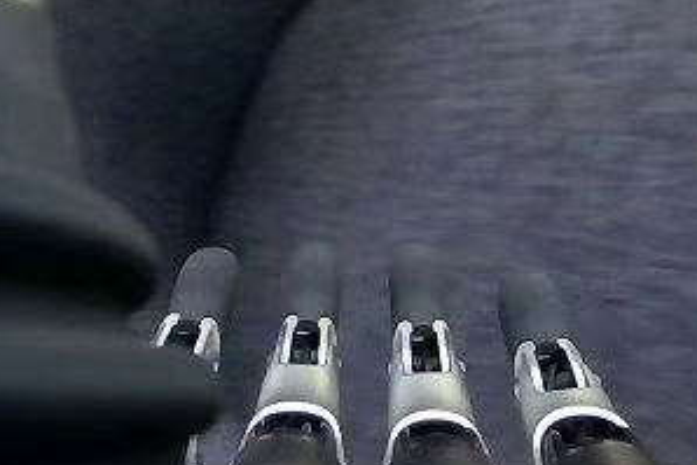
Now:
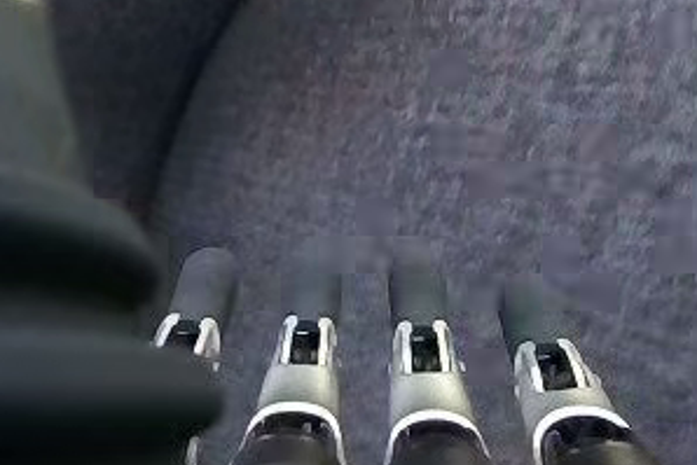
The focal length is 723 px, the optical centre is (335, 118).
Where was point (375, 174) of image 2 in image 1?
[410, 160]
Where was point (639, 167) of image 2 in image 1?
[641, 124]
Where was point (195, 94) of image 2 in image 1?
[244, 114]
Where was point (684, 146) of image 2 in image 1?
[679, 101]
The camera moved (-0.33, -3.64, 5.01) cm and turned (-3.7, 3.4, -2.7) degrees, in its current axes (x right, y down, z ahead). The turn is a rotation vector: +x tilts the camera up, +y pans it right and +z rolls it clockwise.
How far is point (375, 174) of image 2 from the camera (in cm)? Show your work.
Same point in image 1: (410, 160)
Lens distortion: small
Without the rotation = (410, 160) rotated by (3.7, -3.4, 2.7) degrees = (366, 116)
Disparity in y = 116 - 174 = -58 px
Pixels from centre = 116 - 118 = -2 px
Depth = (focal length * move down - pixels from centre * move ahead) / disparity = (723 * (-3.64) - (-2) * 5.01) / (-58) = (-2631.72 - (-10.02)) / (-58) = -2621.7 / (-58) = 45.2 cm
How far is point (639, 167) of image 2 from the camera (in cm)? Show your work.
Same point in image 1: (641, 124)
Lens distortion: small
Without the rotation = (641, 124) rotated by (3.7, -3.4, 2.7) degrees = (592, 91)
Disparity in y = 91 - 167 = -76 px
Pixels from centre = 91 - 118 = -27 px
Depth = (focal length * move down - pixels from centre * move ahead) / disparity = (723 * (-3.64) - (-27) * 5.01) / (-76) = (-2631.72 - (-135.27)) / (-76) = -2496.45 / (-76) = 32.8 cm
